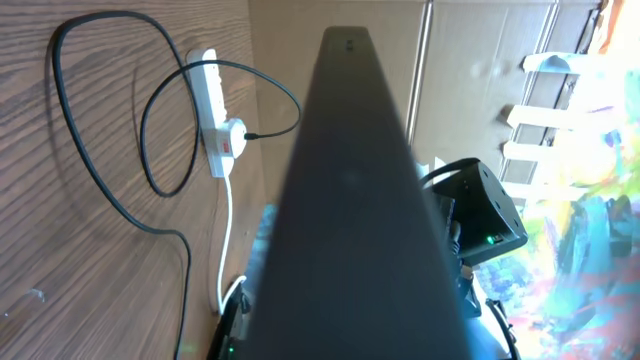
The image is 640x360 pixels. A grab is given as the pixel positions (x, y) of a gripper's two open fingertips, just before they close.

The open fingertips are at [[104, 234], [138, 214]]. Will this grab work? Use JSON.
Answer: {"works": true}

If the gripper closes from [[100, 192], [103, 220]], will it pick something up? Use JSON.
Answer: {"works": false, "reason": "too_narrow"}

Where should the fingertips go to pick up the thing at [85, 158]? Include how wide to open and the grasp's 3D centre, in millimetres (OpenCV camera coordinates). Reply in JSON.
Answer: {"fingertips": [[85, 221], [112, 186]], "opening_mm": 42, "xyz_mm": [-186, 19, 271]}

